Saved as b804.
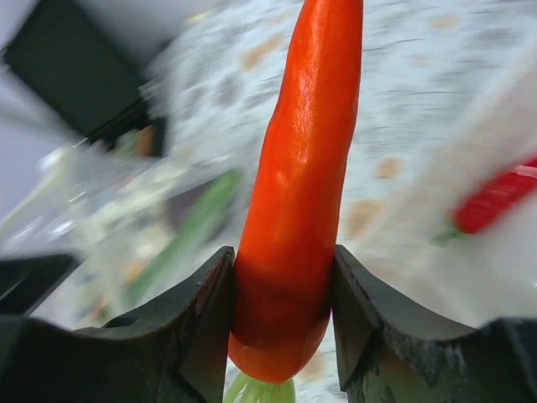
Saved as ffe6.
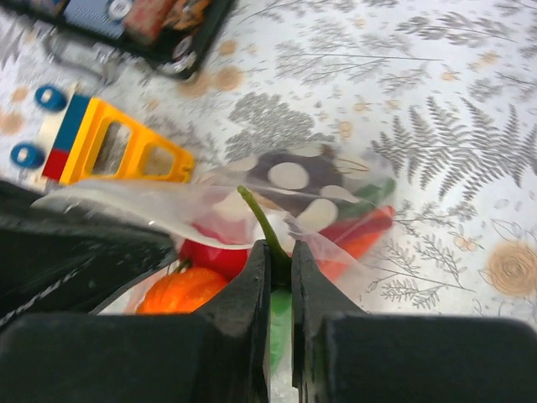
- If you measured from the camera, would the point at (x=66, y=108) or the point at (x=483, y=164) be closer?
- the point at (x=483, y=164)
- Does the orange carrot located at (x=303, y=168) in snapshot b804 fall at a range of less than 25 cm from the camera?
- yes
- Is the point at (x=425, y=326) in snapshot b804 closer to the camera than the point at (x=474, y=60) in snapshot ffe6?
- yes
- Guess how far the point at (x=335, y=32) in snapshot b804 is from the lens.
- 10.2 cm
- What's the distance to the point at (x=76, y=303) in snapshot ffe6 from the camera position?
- 16.0 cm
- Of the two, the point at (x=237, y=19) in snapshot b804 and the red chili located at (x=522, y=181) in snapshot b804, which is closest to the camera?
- the red chili located at (x=522, y=181) in snapshot b804
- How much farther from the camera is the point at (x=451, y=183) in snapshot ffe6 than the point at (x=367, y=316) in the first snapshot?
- 24.7 cm
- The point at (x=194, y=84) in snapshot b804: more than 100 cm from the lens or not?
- no
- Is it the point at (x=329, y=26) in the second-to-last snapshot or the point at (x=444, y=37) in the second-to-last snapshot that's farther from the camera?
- the point at (x=444, y=37) in the second-to-last snapshot
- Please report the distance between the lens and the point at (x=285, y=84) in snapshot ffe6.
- 38.2 cm
